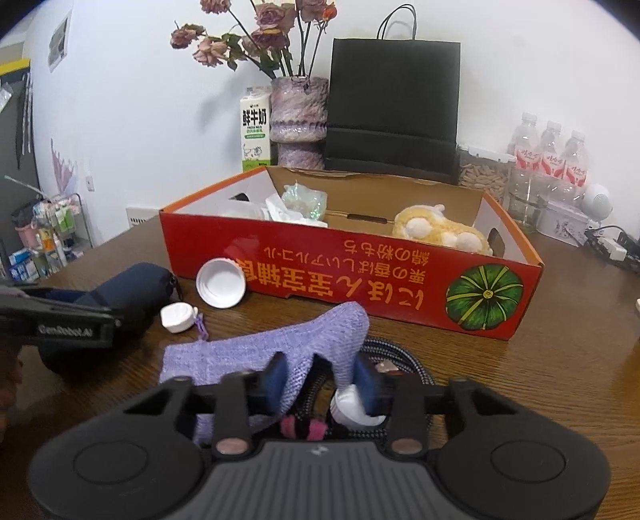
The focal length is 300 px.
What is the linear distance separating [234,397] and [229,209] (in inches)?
9.70

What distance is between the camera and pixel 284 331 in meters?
0.194

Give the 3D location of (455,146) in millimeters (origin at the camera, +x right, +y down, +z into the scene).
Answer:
(239, -252, 446)

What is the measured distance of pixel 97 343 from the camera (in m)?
0.135

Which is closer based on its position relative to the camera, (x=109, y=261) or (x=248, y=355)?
(x=248, y=355)

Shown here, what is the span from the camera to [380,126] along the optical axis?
0.488 m

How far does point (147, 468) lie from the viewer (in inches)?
1.69

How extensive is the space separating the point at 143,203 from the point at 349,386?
1.229m

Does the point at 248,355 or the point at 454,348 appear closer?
the point at 248,355

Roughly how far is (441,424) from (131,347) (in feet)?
0.724

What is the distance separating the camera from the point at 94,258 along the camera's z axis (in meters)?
0.329

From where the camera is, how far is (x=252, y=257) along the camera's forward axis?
0.234 m

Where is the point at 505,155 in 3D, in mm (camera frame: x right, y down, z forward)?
(333, -242, 421)

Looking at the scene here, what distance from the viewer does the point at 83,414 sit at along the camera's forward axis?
0.137 meters

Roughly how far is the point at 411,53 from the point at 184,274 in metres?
0.518

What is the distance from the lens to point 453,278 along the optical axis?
0.625 feet

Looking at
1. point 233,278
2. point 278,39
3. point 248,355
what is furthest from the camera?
point 278,39

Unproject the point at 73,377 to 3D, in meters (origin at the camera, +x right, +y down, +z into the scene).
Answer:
(-0.188, 0.068, 0.160)

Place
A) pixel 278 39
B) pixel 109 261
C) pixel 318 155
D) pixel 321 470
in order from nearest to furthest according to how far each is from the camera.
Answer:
pixel 321 470, pixel 109 261, pixel 278 39, pixel 318 155

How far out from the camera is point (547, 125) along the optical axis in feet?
1.369

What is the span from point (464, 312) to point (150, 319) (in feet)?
0.827

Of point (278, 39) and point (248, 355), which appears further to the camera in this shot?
point (278, 39)

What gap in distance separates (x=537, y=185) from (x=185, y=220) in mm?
570
